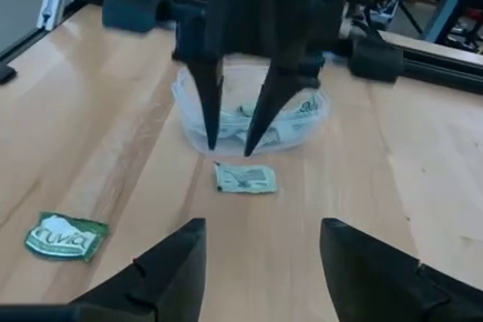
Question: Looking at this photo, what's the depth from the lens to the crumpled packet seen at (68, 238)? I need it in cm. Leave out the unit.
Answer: 23.7

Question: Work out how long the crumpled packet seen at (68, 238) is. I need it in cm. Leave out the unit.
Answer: 4.7

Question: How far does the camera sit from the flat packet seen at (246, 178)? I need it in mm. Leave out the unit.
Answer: 314

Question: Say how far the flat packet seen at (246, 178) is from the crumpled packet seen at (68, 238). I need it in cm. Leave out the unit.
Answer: 14.8

